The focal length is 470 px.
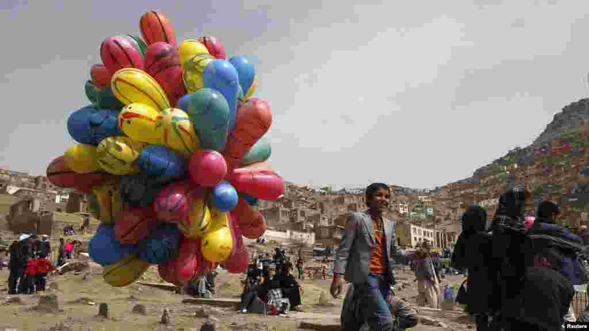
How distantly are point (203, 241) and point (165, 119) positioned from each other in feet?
3.91

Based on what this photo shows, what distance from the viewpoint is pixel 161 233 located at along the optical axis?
179 inches

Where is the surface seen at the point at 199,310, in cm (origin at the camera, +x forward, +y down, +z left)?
(752, 231, 152)

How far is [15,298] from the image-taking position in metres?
8.26

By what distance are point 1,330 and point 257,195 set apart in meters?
3.25

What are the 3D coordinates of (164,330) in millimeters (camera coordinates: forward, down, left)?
(6039, 2118, 1667)

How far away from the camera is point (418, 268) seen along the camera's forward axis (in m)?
10.3

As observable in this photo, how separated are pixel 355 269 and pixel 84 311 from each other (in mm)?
5733

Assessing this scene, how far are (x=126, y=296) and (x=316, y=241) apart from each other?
4274cm

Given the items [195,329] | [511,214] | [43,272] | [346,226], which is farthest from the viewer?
[43,272]

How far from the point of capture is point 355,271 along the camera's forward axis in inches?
145

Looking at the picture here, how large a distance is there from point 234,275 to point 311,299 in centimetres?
755

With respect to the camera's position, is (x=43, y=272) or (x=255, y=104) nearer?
(x=255, y=104)

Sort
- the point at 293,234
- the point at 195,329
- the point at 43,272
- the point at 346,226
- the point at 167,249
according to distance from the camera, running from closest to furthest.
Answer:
the point at 346,226 < the point at 167,249 < the point at 195,329 < the point at 43,272 < the point at 293,234

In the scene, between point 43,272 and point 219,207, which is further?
point 43,272

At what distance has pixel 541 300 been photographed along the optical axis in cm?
308

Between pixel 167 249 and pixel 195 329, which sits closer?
pixel 167 249

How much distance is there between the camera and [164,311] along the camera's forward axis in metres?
6.64

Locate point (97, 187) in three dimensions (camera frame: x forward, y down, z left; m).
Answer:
(4.84, 0.22, 2.03)

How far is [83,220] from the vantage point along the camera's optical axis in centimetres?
3744

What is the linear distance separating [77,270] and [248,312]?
33.5 ft

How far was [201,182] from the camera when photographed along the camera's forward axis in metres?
4.35

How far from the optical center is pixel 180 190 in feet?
14.2
